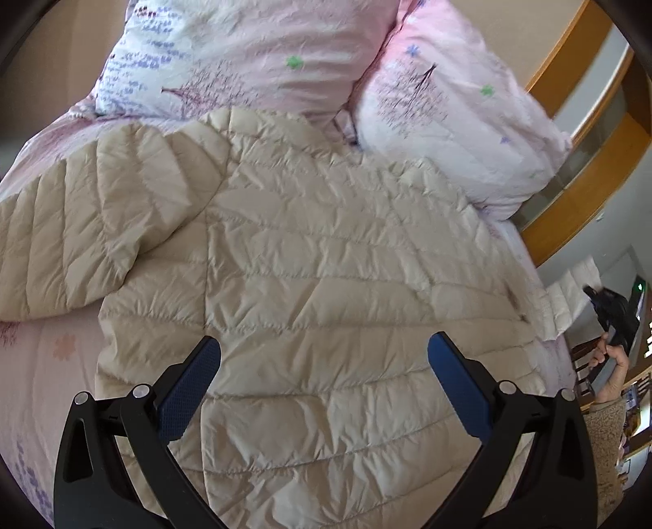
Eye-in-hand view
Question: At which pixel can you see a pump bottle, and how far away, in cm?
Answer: Not in frame.

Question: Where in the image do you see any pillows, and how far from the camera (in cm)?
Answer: 448,114, 30.6 centimetres

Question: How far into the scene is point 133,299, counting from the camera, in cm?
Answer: 11.8

